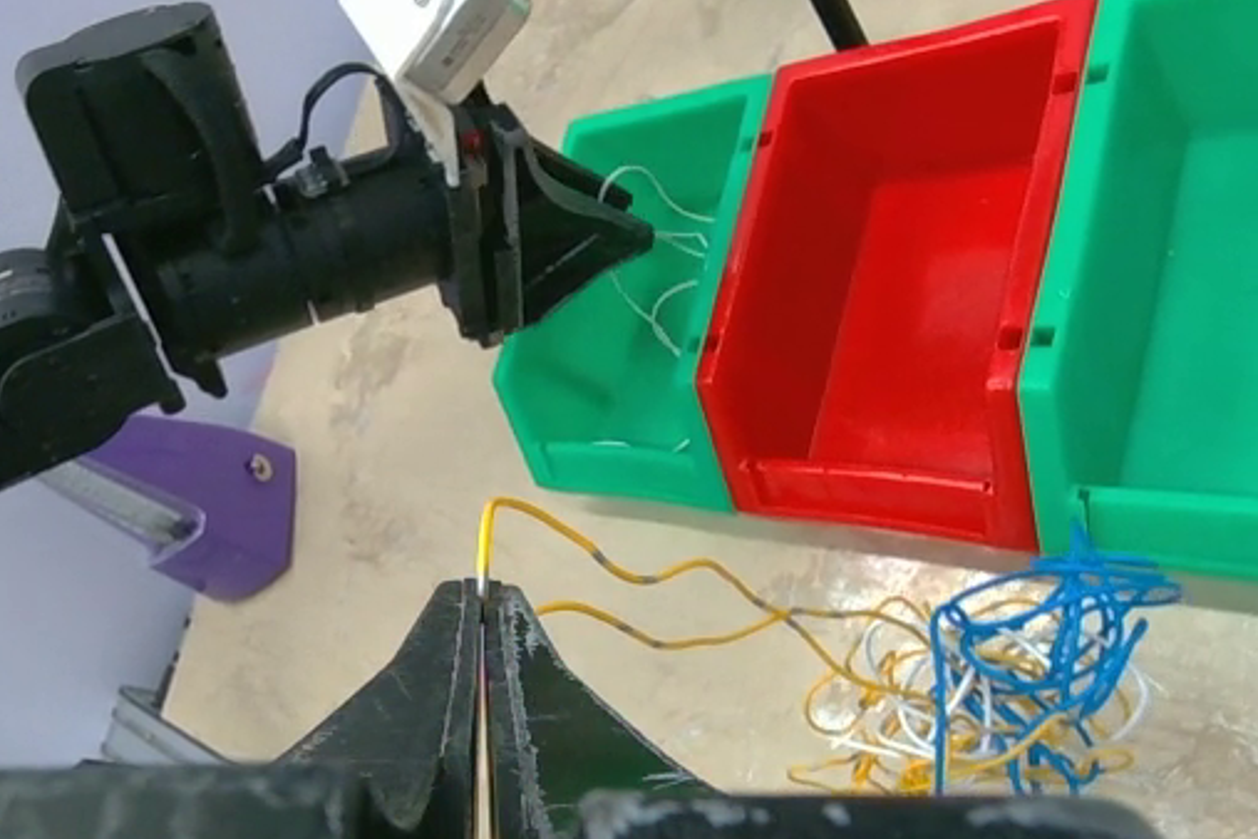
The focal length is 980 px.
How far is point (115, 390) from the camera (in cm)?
33.5
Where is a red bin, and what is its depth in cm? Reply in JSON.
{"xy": [896, 222], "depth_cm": 42.7}
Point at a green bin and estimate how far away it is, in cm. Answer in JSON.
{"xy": [1145, 378], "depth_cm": 33.8}
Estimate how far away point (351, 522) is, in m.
0.662
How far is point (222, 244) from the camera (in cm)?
32.5
